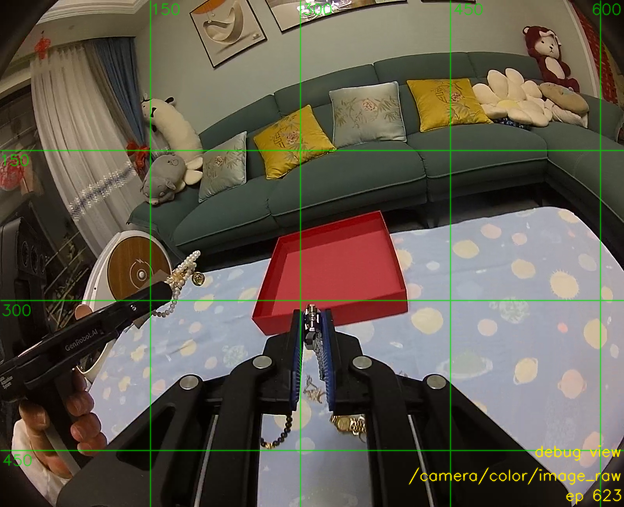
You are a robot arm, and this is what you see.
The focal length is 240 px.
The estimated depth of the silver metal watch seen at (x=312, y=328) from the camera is 0.117 m.
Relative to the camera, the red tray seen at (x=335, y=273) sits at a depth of 0.460 m.
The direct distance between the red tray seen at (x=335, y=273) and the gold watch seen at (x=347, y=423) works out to 0.286 m.
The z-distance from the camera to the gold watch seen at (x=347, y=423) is 0.219 m.
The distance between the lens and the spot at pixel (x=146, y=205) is 1.269 m.
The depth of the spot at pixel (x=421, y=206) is 1.062 m.
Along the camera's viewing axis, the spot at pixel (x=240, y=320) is 0.443 m out.
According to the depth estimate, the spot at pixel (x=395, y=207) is 1.010 m from the camera.
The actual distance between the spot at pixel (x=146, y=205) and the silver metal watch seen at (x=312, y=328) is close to 1.619 m.
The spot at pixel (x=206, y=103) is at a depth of 1.540 m.
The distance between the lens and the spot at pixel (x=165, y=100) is 1.513 m.
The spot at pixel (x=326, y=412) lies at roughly 0.249 m from the camera.
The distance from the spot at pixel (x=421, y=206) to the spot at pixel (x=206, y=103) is 1.773 m.
